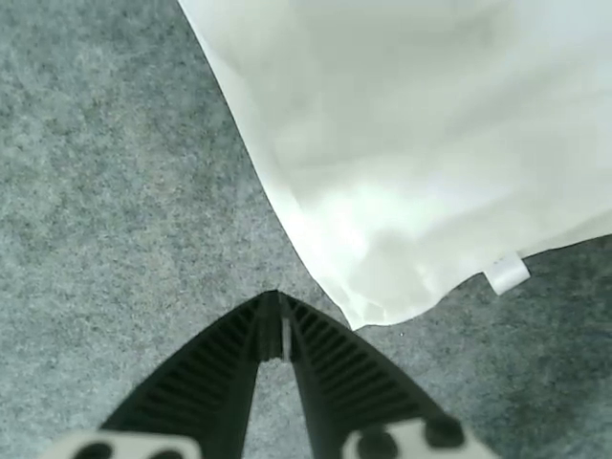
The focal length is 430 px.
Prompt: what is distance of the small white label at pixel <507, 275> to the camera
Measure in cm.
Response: 17.6 cm

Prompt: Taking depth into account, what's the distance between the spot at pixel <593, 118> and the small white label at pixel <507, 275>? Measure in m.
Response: 0.066 m

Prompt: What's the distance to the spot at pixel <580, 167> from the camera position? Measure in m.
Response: 0.158 m

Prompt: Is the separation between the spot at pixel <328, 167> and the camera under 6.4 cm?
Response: no

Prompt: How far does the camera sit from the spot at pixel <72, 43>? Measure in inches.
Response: 5.3 in

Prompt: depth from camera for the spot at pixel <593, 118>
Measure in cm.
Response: 15.0 cm

